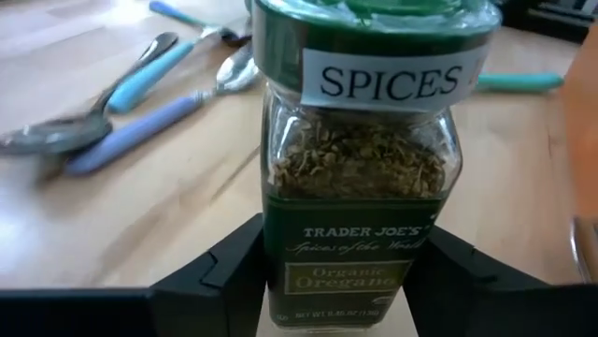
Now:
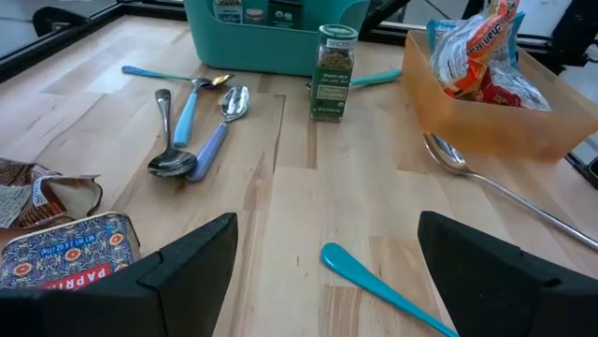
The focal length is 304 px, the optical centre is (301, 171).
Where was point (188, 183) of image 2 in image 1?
[65, 174]
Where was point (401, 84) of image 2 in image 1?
[553, 100]
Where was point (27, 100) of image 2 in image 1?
[20, 16]
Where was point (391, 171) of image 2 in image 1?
hidden
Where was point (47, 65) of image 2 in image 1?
out of view
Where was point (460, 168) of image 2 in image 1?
out of view
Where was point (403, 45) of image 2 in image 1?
[578, 42]
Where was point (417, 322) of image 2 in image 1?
out of view
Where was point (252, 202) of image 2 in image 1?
[124, 251]
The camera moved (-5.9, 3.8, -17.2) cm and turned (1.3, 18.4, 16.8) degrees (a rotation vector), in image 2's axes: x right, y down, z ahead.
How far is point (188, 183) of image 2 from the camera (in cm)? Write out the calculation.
Same point in image 1: (65, 174)
Lens distortion: small
Corrected for the turn = (65, 174) rotated by (-1.3, -18.4, -16.8) degrees = (-134, 298)
Parallax in x = -134 - 188 = -322 px
Pixels from centre = -134 - 301 = -435 px
Depth = (focal length * move right - pixels from centre * move ahead) / parallax = (304 * (-5.9) - (-435) * (-17.2)) / (-322) = (-1793.6 - 7482) / (-322) = -9275.6 / (-322) = 28.8 cm
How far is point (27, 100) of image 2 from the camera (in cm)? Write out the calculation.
Same point in image 1: (20, 16)
Lens distortion: small
Corrected for the turn = (20, 16) rotated by (-1.3, -18.4, -16.8) degrees = (-307, 95)
Parallax in x = -307 - 27 = -334 px
Pixels from centre = -307 - 301 = -608 px
Depth = (focal length * move right - pixels from centre * move ahead) / parallax = (304 * (-5.9) - (-608) * (-17.2)) / (-334) = (-1793.6 - 10457.6) / (-334) = -12251.2 / (-334) = 36.7 cm
